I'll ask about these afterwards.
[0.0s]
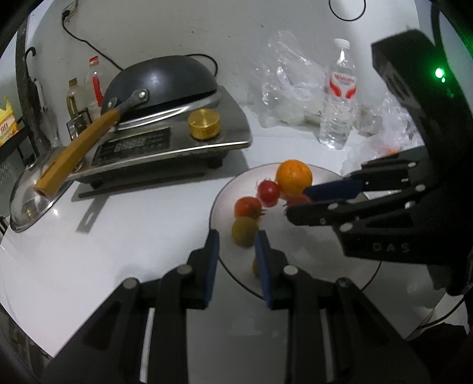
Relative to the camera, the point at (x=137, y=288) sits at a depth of 6.3 centimeters.
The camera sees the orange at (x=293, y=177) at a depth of 18.8 centimeters.
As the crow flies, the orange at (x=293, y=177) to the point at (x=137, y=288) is 17.4 centimeters.
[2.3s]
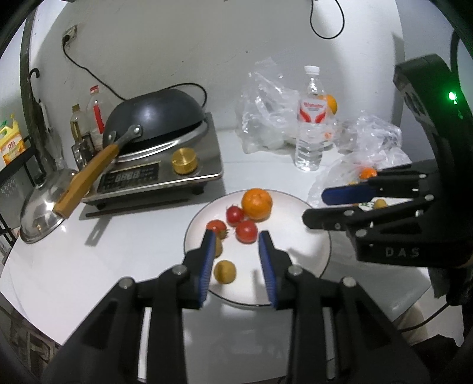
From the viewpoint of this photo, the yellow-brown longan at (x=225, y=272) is 17.3 centimeters away.
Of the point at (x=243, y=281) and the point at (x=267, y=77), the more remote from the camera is the point at (x=267, y=77).
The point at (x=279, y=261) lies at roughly 8.5 centimeters from the camera.
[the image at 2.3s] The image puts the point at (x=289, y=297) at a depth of 6.4 centimeters.
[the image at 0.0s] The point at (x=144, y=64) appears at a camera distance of 27.1 centimeters.
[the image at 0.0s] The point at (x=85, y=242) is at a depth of 17.6 centimeters.
